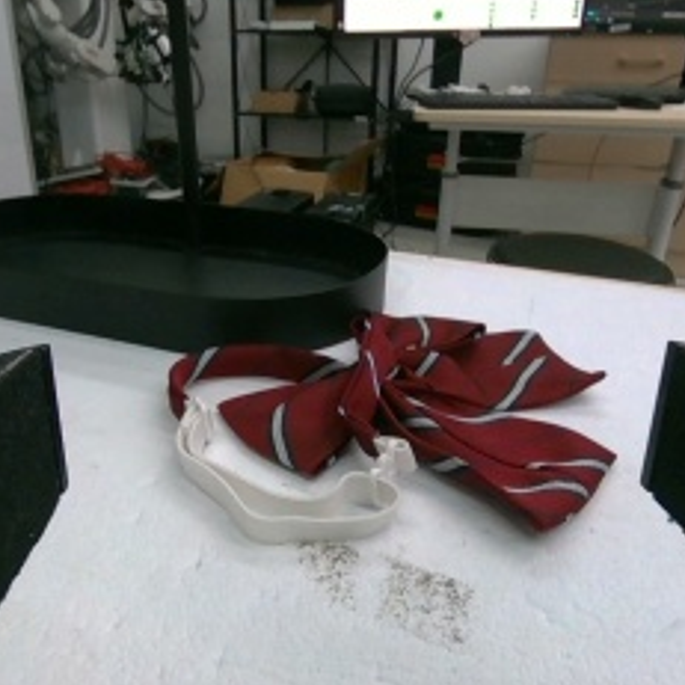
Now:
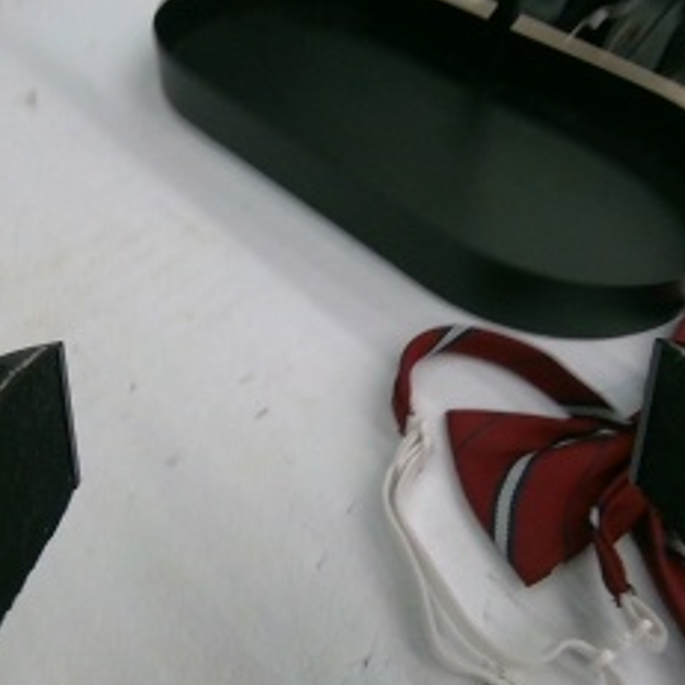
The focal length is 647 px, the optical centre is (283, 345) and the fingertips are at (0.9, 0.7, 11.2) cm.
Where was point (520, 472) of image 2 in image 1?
[281, 414]
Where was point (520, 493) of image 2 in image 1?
[286, 426]
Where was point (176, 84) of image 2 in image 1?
out of view
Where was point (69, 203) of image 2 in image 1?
out of view
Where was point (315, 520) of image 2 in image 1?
[127, 493]
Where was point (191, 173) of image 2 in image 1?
out of view
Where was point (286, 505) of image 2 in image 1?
[98, 492]
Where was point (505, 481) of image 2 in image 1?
[273, 424]
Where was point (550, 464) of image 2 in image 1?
[300, 401]
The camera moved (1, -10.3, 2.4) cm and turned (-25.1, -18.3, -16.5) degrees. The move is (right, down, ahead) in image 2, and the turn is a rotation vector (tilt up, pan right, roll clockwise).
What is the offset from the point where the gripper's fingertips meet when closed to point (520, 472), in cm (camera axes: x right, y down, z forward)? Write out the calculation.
Same point in image 1: (281, 414)
Lens distortion: small
Without the rotation = (281, 414) rotated by (25.1, 18.3, 16.5) degrees = (523, 149)
Parallax in y = 149 - 472 = -323 px
Pixels from centre = 149 - 345 = -196 px
Depth = (focal length · move down - pixels from centre · move ahead) / parallax = (647 · (-10.3) - (-196) · 2.4) / (-323) = (-6664.1 - (-470.4)) / (-323) = -6193.7 / (-323) = 19.2 cm
Right of the camera = (x - centre x) · depth / focal length = (520 - 283) · 19.2 / 647 = 7.0 cm
Down from the camera = (y - centre y) · depth / focal length = (472 - 345) · 19.2 / 647 = 3.8 cm
Offset = (right, down, depth) - fingertips = (7.0, 3.8, 19.2) - (0.9, 0.7, 11.2) = (6.1, 3.1, 8.0) cm
Is that point where the fingertips would close? no
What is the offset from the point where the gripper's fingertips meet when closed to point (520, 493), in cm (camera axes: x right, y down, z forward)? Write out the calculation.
Same point in image 1: (286, 426)
Lens distortion: small
Without the rotation = (286, 426) rotated by (25.1, 18.3, 16.5) degrees = (524, 163)
Parallax in y = 163 - 493 = -330 px
Pixels from centre = 163 - 345 = -182 px
Depth = (focal length · move down - pixels from centre · move ahead) / parallax = (647 · (-10.3) - (-182) · 2.4) / (-330) = (-6664.1 - (-436.8)) / (-330) = -6227.3 / (-330) = 18.9 cm
Right of the camera = (x - centre x) · depth / focal length = (520 - 283) · 18.9 / 647 = 6.9 cm
Down from the camera = (y - centre y) · depth / focal length = (493 - 345) · 18.9 / 647 = 4.3 cm
Offset = (right, down, depth) - fingertips = (6.9, 4.3, 18.9) - (0.9, 0.7, 11.2) = (6.0, 3.6, 7.7) cm
Is that point where the fingertips would close? no
